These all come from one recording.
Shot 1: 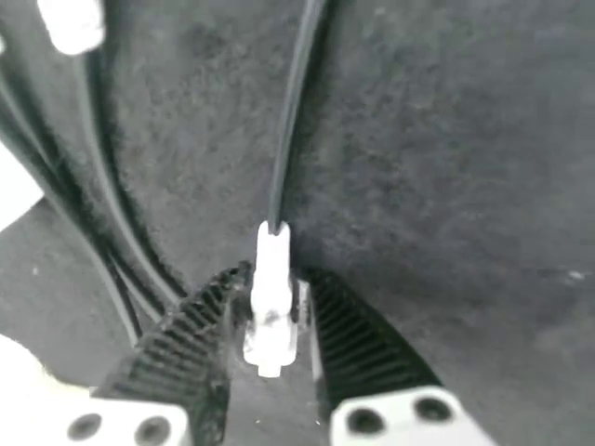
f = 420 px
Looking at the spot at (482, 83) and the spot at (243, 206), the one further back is the spot at (243, 206).
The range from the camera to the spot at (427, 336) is 120mm.
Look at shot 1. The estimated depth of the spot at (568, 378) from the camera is 113mm.
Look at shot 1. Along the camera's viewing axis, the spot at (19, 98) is 110mm out.
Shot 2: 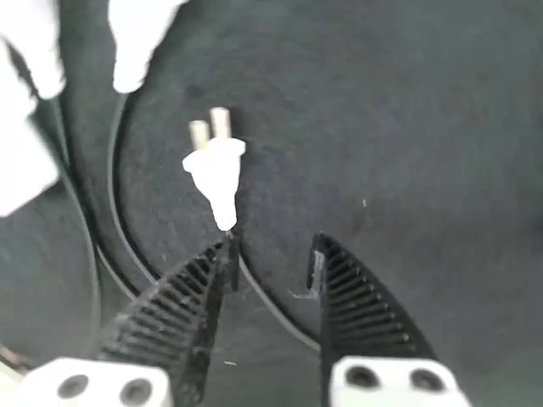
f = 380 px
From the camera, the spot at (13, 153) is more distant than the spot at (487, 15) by 23mm.
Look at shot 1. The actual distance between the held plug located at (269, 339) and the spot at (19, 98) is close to 92mm.
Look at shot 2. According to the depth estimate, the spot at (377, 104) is 148mm from the camera.
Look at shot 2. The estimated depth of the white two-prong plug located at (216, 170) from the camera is 162mm.
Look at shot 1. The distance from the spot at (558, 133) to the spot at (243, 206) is 70mm.
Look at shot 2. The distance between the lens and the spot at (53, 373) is 75mm.
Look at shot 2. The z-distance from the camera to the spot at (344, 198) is 169mm.
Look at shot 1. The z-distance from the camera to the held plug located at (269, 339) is 119mm.
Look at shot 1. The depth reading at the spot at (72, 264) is 156mm.
